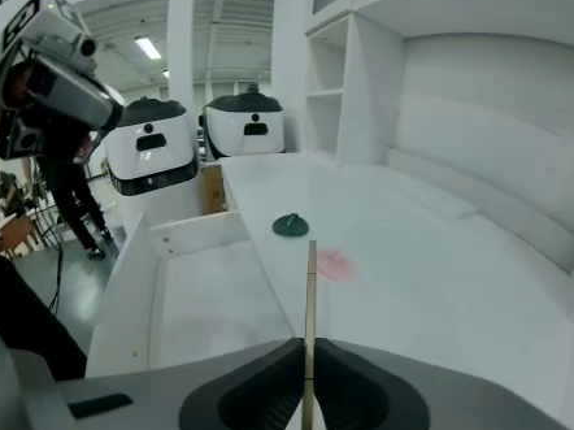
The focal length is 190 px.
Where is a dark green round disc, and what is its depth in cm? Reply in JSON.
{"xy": [290, 225], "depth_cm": 28.0}
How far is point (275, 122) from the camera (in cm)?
123.7
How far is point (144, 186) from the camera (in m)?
0.90
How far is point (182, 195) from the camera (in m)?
1.07
